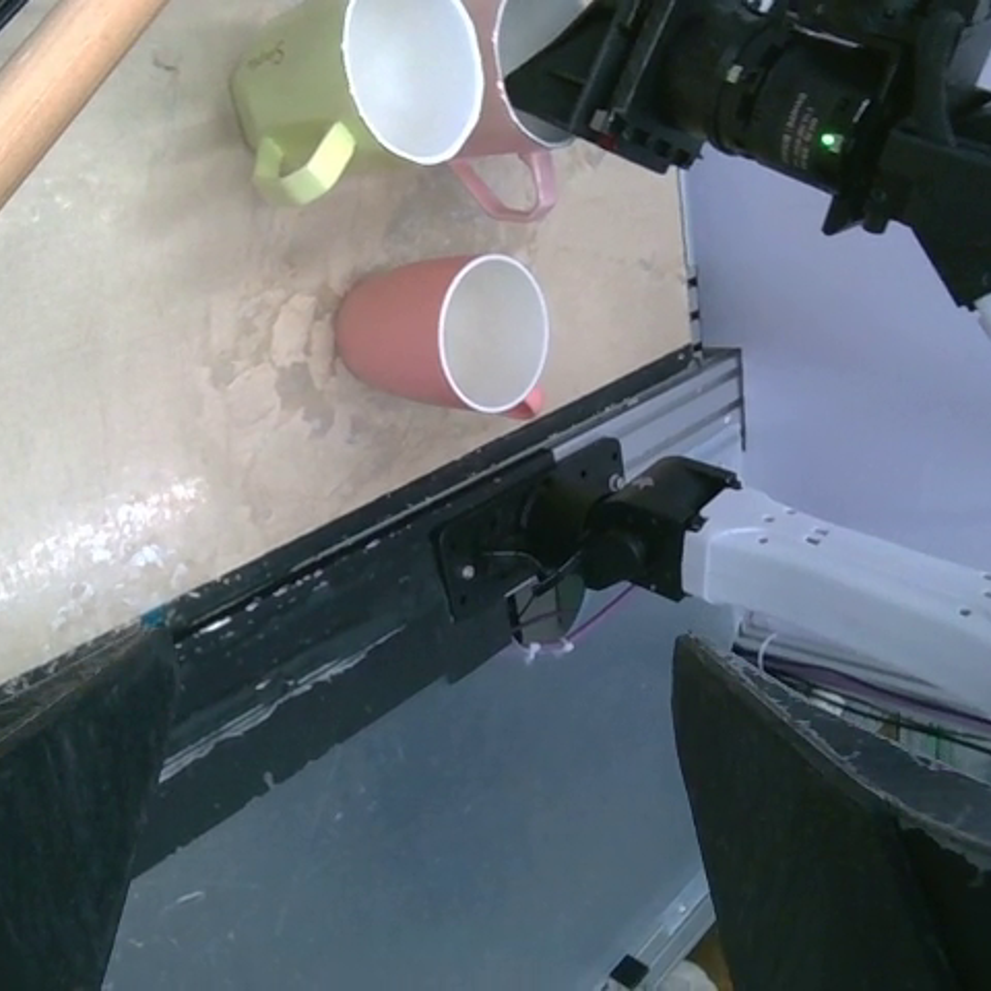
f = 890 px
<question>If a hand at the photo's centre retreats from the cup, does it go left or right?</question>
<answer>right</answer>
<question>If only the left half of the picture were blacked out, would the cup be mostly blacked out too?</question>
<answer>yes</answer>
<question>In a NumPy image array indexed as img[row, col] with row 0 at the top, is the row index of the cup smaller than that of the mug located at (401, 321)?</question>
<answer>yes</answer>
